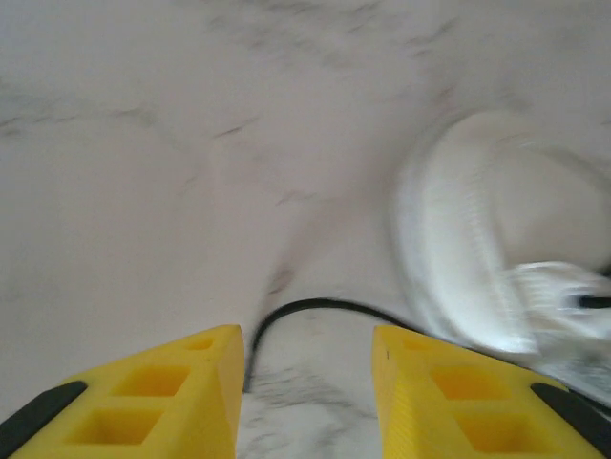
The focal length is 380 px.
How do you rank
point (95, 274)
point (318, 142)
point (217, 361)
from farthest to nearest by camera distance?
point (318, 142)
point (95, 274)
point (217, 361)

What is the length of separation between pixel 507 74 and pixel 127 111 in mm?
189

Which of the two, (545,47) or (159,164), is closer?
(159,164)

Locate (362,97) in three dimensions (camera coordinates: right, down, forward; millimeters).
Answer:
(28, -63, 181)

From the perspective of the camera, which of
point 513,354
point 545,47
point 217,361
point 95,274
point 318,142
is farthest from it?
point 545,47

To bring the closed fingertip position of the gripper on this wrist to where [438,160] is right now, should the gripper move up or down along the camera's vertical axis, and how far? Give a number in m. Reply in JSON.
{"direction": "up", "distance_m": 0.055}

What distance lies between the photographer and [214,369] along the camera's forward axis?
0.069 metres

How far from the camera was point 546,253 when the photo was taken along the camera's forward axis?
0.423 feet

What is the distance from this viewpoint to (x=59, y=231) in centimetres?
15.5

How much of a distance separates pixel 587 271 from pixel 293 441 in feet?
0.426

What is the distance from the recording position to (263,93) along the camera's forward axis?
0.175m

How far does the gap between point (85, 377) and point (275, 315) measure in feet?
0.327

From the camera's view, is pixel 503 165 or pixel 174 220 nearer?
pixel 503 165

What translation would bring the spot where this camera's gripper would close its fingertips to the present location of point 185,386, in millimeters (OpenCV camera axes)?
(-21, -2, -31)

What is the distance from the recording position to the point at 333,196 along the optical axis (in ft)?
0.566

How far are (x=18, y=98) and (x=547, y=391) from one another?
0.684ft

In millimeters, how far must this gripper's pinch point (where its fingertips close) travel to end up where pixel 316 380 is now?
75

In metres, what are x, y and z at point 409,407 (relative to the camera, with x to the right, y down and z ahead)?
(0.018, 0.031, 0.064)

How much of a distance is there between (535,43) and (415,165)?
10.0 cm

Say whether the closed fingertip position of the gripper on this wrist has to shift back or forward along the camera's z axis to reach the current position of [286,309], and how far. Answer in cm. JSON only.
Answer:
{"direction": "forward", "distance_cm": 6.8}

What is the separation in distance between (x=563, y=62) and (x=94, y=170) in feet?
0.794

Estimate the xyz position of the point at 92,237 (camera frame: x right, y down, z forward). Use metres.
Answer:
(-0.089, 0.004, 0.156)

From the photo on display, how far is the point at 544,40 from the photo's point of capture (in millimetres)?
199

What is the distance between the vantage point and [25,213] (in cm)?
15.4

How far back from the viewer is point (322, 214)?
17.1 cm

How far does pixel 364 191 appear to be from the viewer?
175mm

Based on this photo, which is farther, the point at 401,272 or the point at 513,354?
the point at 401,272
